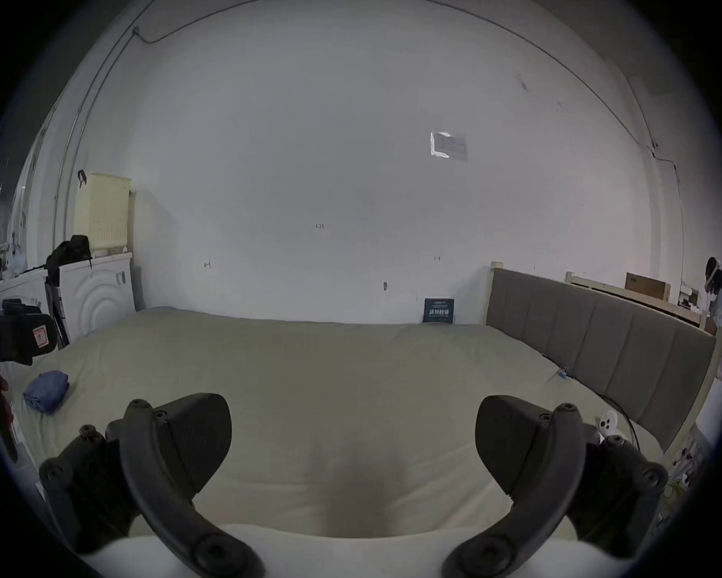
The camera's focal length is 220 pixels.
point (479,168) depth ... 102.5 cm.
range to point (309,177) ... 98.1 cm.
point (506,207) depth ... 107.7 cm.
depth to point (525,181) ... 105.0 cm.
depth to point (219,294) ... 105.7 cm.
